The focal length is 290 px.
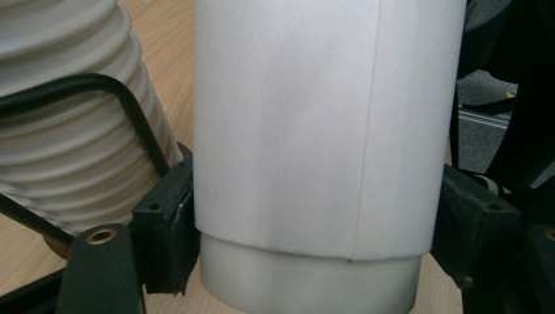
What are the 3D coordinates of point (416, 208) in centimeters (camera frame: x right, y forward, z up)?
(3.1, 6.2, -1.1)

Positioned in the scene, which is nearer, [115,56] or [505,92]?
[115,56]

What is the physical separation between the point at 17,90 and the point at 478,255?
13.9cm

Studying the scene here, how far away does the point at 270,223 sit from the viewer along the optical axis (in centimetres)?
6.1

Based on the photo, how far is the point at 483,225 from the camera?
0.063m

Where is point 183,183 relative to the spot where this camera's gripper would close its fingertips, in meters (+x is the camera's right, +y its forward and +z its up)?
(-0.036, -0.033, 0.000)

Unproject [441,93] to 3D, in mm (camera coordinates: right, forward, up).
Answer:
(35, 60, 14)

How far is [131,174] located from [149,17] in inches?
12.70

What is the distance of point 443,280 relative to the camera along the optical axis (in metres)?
0.180

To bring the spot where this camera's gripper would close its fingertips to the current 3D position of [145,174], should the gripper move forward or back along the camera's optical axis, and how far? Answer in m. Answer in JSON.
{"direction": "forward", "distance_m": 0.038}

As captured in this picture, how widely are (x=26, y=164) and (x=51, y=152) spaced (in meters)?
0.012

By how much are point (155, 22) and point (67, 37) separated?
0.325 meters

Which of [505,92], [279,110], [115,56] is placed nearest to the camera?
[279,110]

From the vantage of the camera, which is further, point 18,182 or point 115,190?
point 115,190

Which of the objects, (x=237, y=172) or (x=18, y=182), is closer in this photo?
(x=237, y=172)

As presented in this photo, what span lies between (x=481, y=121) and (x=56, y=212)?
1.329m

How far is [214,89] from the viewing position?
0.205ft

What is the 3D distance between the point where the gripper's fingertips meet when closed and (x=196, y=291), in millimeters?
112

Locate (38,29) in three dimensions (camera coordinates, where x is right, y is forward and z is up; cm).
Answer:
(-7.3, 8.6, 3.9)

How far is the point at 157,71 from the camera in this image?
1.005 ft

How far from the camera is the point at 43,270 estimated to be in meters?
0.178

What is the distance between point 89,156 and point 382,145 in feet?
0.396

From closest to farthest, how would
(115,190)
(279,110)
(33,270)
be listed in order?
(279,110), (115,190), (33,270)

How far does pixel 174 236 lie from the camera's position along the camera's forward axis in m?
0.070

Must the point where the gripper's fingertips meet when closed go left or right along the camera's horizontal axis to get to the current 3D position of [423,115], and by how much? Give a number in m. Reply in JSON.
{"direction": "right", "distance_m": 0.020}

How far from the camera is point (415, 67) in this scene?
5.5cm

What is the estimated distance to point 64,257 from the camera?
17.5 centimetres
